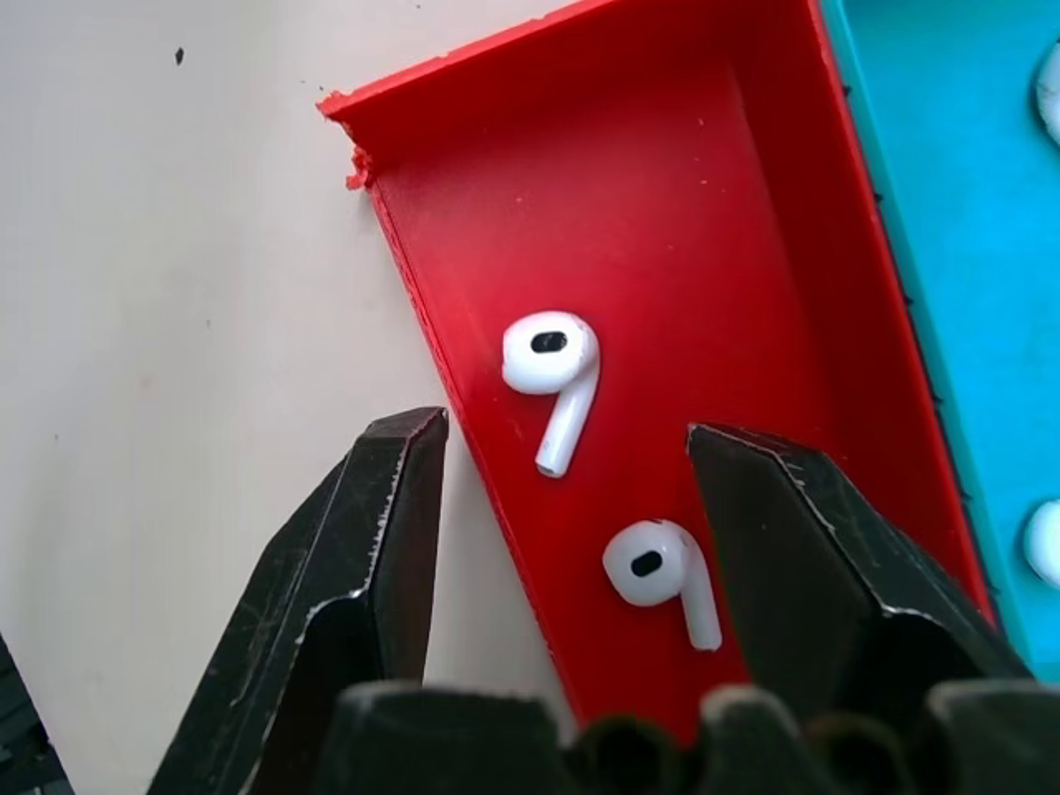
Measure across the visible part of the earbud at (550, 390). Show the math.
True span ≈ 3.1 cm
Opposite edges: (550, 312), (550, 476)
Apparent span = 476 - 312 = 164 px
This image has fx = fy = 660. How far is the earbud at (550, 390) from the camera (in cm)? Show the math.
Distance from the camera = focal length × true span / apparent span = 660 × 3.1 / 164 = 12.5 cm
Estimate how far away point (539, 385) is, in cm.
12.1
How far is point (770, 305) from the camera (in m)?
0.126
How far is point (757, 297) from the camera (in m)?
0.127
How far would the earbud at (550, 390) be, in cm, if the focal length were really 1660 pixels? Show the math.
Distance from the camera = focal length × true span / apparent span = 1660 × 3.1 / 164 = 31.4 cm
